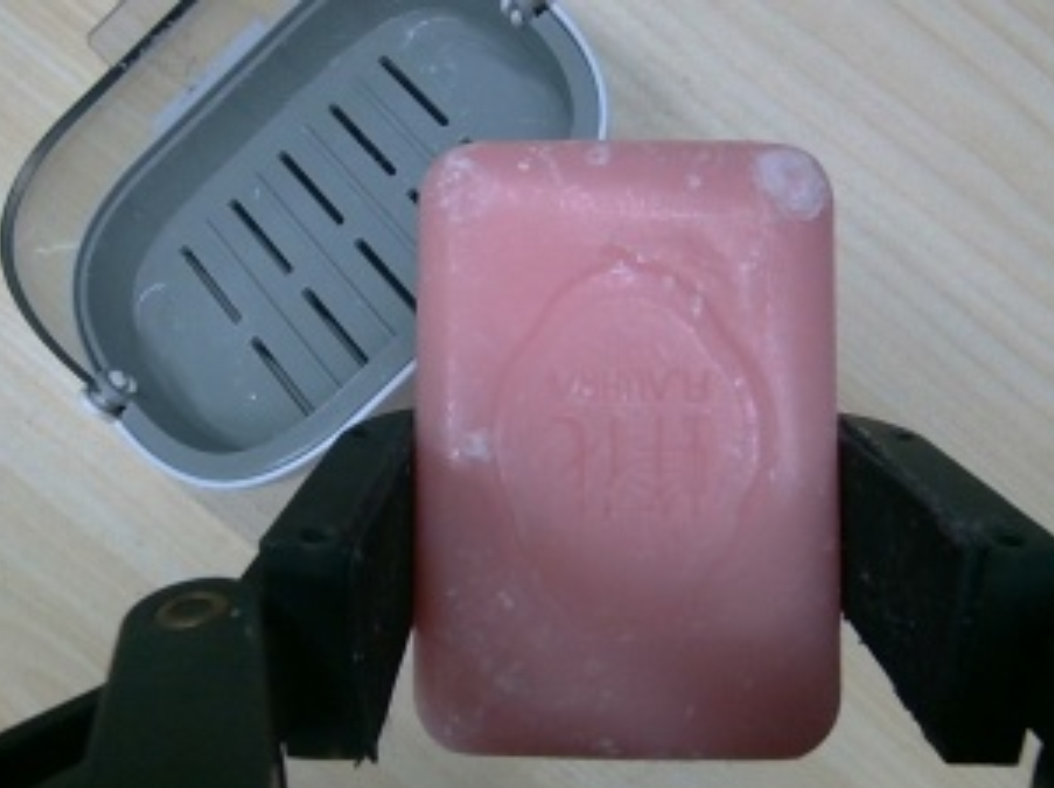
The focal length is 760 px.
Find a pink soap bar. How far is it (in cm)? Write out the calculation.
Location: (632, 523)
Edges: (628, 145), (628, 754)
Span in the image = 754 - 145 = 609 px
Actual span: about 7.0 cm
Depth = focal length * actual span / span in the image = 760 * 7.0 / 609 = 8.7 cm
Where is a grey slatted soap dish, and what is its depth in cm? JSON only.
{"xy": [208, 225], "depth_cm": 18.0}
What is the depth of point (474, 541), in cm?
8.7
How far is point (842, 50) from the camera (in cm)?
20.2
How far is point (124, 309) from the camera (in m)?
0.174
